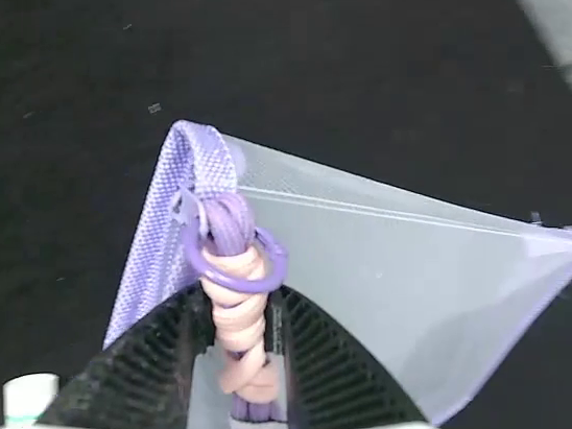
Operator: I'd like the distance from the camera to the spot at pixel x=56, y=9.
Robot: The camera is 0.241 m from the spot at pixel x=56, y=9.
Operator: Does the spot at pixel x=189, y=41 lie beyond 0.1 m of the camera? (yes/no)
Robot: Yes.
Operator: Find the depth of the spot at pixel x=134, y=148.
Robot: The camera is 0.246 m from the spot at pixel x=134, y=148.
Operator: The spot at pixel x=73, y=401 vs the spot at pixel x=414, y=197, which is nearer the lens?
Robot: That's the spot at pixel x=73, y=401.
Operator: What distance is the spot at pixel x=249, y=252 from the camera at?
Robot: Looks like 0.105 m.
